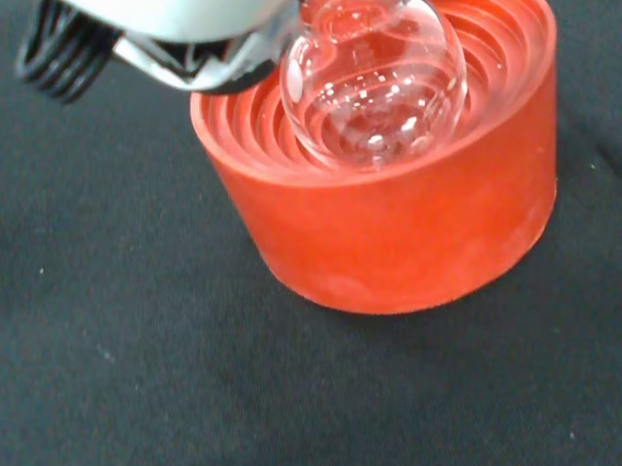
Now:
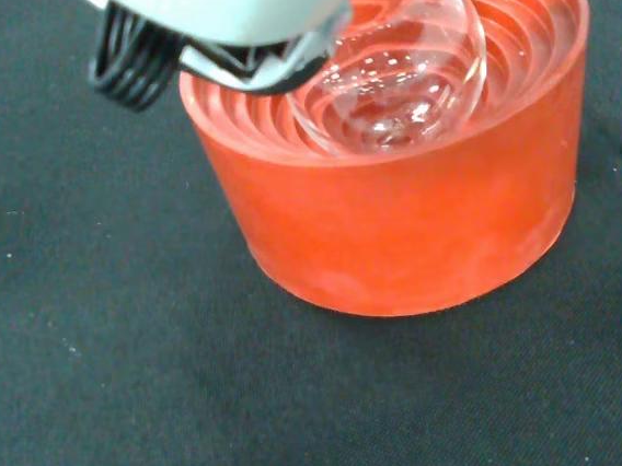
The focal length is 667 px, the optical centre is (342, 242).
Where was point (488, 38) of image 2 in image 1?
[468, 52]
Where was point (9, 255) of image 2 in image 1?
[41, 270]
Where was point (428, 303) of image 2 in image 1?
[426, 300]
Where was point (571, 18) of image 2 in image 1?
[541, 32]
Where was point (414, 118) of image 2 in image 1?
[406, 129]
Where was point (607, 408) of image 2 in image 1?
[589, 388]
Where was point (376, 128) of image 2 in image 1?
[370, 141]
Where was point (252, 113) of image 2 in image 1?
[257, 133]
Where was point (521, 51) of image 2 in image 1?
[499, 64]
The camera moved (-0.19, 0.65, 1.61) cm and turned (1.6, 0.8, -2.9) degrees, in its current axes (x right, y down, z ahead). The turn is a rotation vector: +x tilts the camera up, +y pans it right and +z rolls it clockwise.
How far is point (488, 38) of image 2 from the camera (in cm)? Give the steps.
In image 1: (468, 52)
Lens distortion: small
With the camera's turn undone = (468, 52) rotated by (-1.6, -0.8, 2.9) degrees = (466, 79)
Shift in y = 79 - 38 = 41 px
Pixels from centre = 79 - 242 = -163 px
Depth = (focal length * move down - pixels from centre * move ahead) / shift = (667 * 0.65 - (-163) * 1.61) / 41 = (433.55 - (-262.43)) / 41 = 695.98 / 41 = 17.0 cm
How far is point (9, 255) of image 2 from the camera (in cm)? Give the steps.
In image 1: (41, 270)
Lens distortion: small
With the camera's turn undone = (41, 270) rotated by (-1.6, -0.8, 2.9) degrees = (28, 273)
Shift in x = 28 - 9 = 19 px
Pixels from centre = 28 - 342 = -314 px
Depth = (focal length * move right - pixels from centre * move ahead) / shift = (667 * (-0.19) - (-314) * 1.61) / 19 = (-126.73 - (-505.54)) / 19 = 378.81 / 19 = 19.9 cm
